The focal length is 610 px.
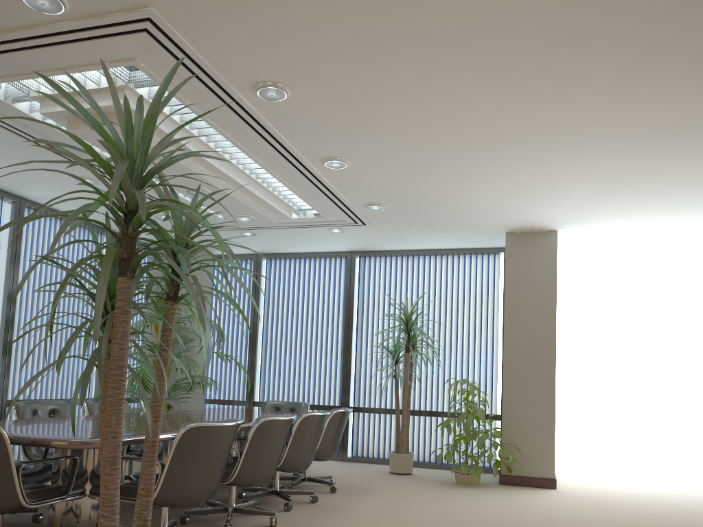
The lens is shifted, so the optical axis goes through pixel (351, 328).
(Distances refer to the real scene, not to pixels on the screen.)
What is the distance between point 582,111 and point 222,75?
2.42 meters

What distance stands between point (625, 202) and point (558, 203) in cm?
64

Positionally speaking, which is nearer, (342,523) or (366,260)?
(342,523)

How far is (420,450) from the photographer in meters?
8.43

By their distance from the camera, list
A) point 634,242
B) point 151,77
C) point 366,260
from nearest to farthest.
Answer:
point 151,77
point 634,242
point 366,260

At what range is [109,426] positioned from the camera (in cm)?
171

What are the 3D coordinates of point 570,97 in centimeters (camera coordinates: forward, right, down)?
(394, 142, -150)

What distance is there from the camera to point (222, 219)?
733cm

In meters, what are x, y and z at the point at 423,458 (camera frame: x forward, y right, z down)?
(8.37, 0.99, 1.81)

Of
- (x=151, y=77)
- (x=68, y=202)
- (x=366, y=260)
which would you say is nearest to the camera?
(x=151, y=77)

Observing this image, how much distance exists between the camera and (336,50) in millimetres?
3499

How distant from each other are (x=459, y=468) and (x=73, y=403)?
596 cm

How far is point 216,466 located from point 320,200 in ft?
11.3

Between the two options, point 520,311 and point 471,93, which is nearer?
point 471,93

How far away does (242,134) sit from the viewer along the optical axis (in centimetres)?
477

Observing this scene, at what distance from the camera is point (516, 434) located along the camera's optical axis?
23.5 ft

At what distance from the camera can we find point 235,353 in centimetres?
945

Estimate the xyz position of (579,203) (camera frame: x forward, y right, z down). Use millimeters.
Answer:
(6165, 2318, -1268)

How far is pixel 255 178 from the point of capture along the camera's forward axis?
5832mm

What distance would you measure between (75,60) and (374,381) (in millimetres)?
5876

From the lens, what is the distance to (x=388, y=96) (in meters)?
4.03

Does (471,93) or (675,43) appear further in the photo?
(471,93)

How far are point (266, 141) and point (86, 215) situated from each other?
3298 millimetres
